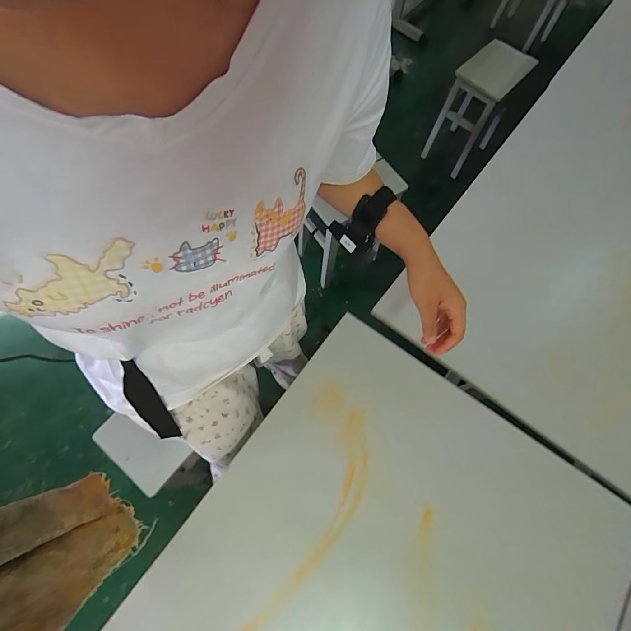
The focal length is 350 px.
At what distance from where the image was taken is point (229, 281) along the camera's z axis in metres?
0.30

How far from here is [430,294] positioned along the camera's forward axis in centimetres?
41.6

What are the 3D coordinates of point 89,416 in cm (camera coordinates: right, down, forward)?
(-83.0, 37.1, 129.1)

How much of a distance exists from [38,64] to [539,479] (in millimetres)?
740

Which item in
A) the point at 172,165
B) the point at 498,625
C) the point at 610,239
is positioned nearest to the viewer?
the point at 172,165

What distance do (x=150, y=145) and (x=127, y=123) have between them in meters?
0.02

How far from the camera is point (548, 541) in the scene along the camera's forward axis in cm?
52.1

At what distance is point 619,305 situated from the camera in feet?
3.17

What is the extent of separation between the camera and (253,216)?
0.860 feet

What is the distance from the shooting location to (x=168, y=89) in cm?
17.9

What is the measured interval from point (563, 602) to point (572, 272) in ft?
3.58

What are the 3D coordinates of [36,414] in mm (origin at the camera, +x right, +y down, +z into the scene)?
(-982, 347, 1236)

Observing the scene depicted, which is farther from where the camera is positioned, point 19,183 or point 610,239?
point 610,239

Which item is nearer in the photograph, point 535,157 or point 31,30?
point 31,30

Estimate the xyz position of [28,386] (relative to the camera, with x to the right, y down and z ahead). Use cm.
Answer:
(-102.9, 25.5, 126.0)

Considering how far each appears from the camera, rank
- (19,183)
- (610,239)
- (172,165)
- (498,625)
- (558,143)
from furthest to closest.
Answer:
(558,143)
(610,239)
(498,625)
(172,165)
(19,183)

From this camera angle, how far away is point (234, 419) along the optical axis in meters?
0.60

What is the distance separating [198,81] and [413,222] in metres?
0.30

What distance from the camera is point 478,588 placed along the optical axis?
0.51 metres

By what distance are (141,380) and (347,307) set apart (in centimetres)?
109.4

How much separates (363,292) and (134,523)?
1.09 meters

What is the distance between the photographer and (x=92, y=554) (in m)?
0.46

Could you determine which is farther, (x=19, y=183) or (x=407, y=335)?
(x=407, y=335)
